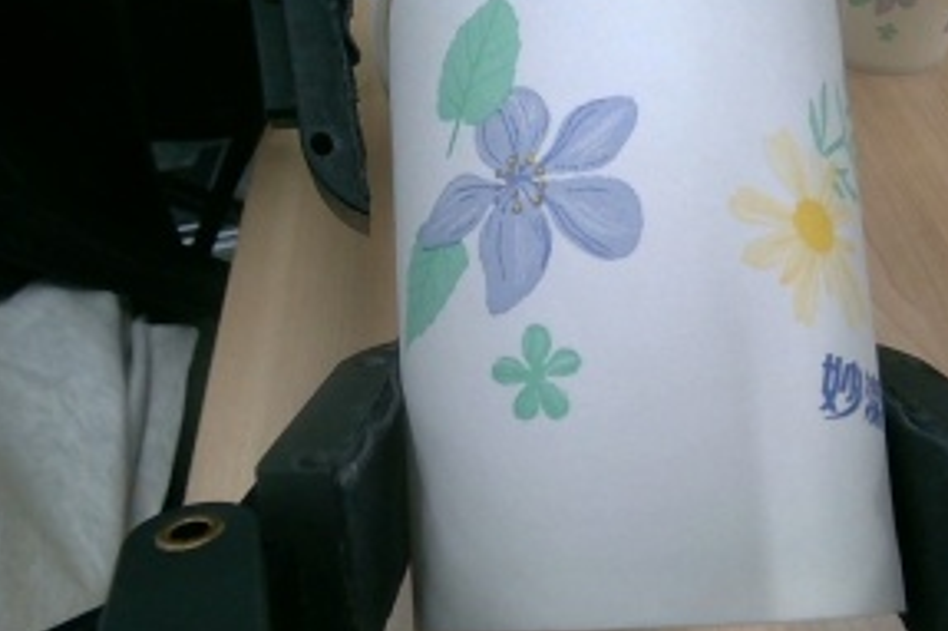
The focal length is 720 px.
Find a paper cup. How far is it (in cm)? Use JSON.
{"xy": [645, 338], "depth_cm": 7.2}
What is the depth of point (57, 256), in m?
0.286
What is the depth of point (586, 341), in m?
0.072
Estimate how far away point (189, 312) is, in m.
0.331
